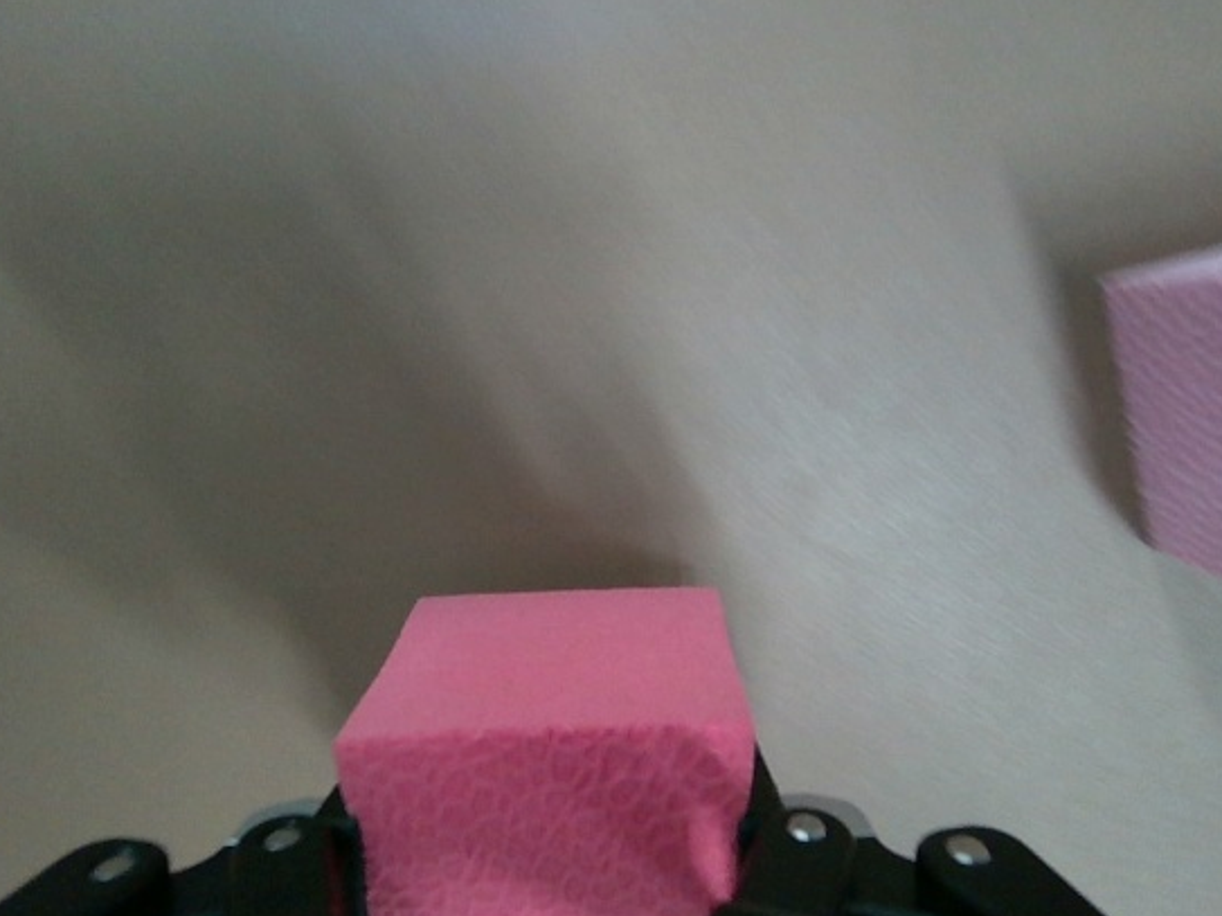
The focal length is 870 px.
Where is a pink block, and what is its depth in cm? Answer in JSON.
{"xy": [545, 750], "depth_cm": 11.5}
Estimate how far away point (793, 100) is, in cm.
17.1
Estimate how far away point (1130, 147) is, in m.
0.173
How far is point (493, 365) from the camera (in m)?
0.177
